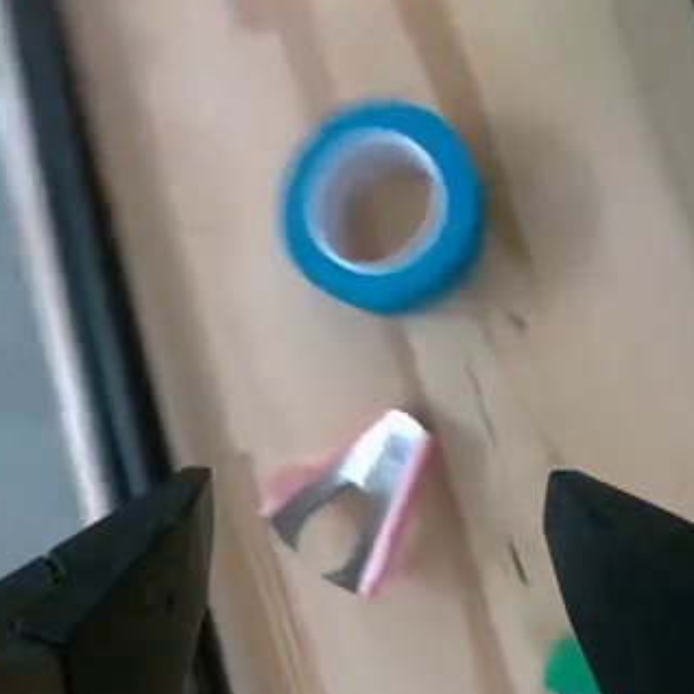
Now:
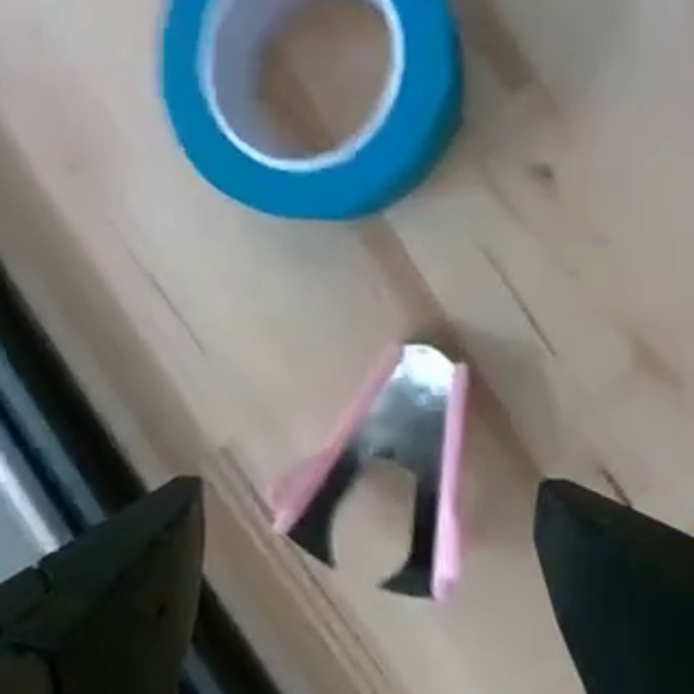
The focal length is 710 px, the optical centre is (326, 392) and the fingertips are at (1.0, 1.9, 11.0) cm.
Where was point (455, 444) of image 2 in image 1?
[407, 487]
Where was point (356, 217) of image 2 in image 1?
[386, 314]
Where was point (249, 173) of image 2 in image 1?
[324, 264]
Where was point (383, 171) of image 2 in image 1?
[411, 284]
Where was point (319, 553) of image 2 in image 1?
[288, 539]
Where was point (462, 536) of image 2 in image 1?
[392, 557]
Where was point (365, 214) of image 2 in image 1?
[392, 315]
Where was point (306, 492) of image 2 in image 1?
[292, 492]
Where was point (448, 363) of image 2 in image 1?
[419, 429]
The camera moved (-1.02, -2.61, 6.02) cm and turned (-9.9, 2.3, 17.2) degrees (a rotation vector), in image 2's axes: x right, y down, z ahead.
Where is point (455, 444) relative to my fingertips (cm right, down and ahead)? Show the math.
Match in image 1: (407, 487)
Lens distortion: small
Corrected for the turn = (407, 487) rotated by (9.9, -2.3, -17.2) degrees = (384, 342)
Disparity in y = 342 - 444 = -102 px
Pixels from centre = 342 - 392 = -50 px
Depth = (focal length · move down - pixels from centre · move ahead) / disparity = (710 · (-2.61) - (-50) · 6.02) / (-102) = (-1853.1 - (-301)) / (-102) = -1552.1 / (-102) = 15.2 cm
Right of the camera = (x - centre x) · depth / focal length = (455 - 326) · 15.2 / 710 = 2.8 cm
Down from the camera = (y - centre y) · depth / focal length = (444 - 392) · 15.2 / 710 = 1.1 cm
Offset = (right, down, depth) - fingertips = (2.8, 1.1, 15.2) - (1.0, 1.9, 11.0) = (1.8, -0.8, 4.2) cm
Is that point where the fingertips would close? no
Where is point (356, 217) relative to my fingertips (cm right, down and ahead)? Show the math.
Match in image 1: (386, 314)
Lens distortion: small
Corrected for the turn = (386, 314) rotated by (9.9, -2.3, -17.2) degrees = (314, 178)
Disparity in x = 314 - 356 = -42 px
Pixels from centre = 314 - 326 = -12 px
Depth = (focal length · move right - pixels from centre · move ahead) / disparity = (710 · (-1.02) - (-12) · 6.02) / (-42) = (-724.2 - (-72.24)) / (-42) = -651.96 / (-42) = 15.5 cm
Right of the camera = (x - centre x) · depth / focal length = (356 - 326) · 15.5 / 710 = 0.7 cm
Down from the camera = (y - centre y) · depth / focal length = (217 - 392) · 15.5 / 710 = -3.8 cm
Offset = (right, down, depth) - fingertips = (0.7, -3.8, 15.5) - (1.0, 1.9, 11.0) = (-0.3, -5.7, 4.5) cm
Is that point where the fingertips would close? no
